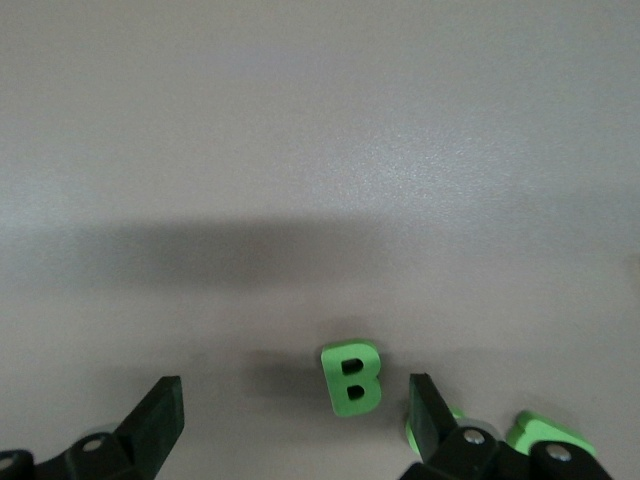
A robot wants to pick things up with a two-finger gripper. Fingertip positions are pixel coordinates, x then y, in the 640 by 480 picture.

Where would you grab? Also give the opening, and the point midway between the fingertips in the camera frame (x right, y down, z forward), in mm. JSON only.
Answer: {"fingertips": [[291, 331], [407, 417]], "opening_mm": 65, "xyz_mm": [12, 59, 172]}

